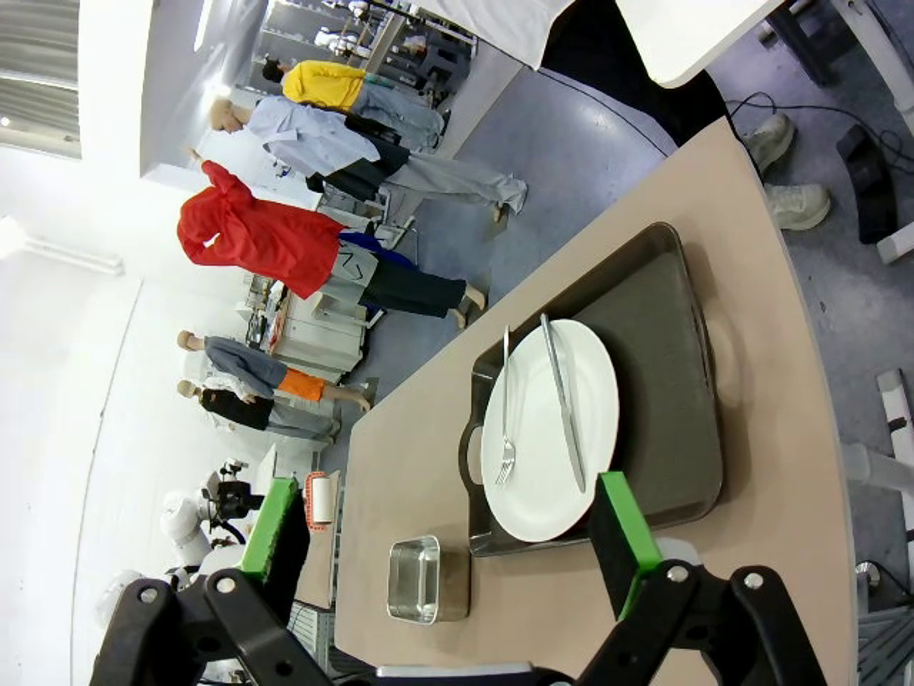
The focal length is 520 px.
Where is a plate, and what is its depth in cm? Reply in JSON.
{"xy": [540, 500], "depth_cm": 56.4}
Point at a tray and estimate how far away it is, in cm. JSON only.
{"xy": [636, 299], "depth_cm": 52.3}
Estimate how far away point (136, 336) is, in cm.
473.2
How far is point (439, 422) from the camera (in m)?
0.891
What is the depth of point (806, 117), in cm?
113.2
